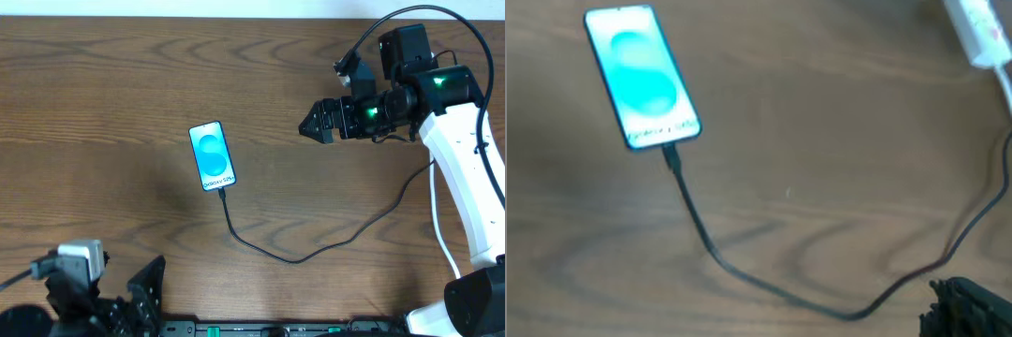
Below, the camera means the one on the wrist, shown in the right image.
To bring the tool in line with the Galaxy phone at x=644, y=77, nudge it left.
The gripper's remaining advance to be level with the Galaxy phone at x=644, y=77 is 15 in.
